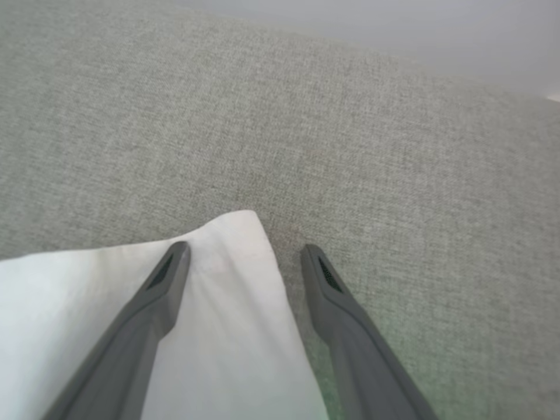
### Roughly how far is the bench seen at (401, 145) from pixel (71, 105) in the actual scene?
That's roughly 15.0 cm.

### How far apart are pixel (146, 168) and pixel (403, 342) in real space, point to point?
Roughly 12.0 cm.

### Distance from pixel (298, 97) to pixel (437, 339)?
I'd say 11.3 cm.

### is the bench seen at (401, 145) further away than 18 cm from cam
no

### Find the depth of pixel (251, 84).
13.4 cm from the camera.

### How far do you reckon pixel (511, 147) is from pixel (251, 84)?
I'd say 12.5 cm.

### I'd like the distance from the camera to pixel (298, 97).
13.5 cm or so.

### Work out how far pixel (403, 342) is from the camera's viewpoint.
10.5 cm from the camera.

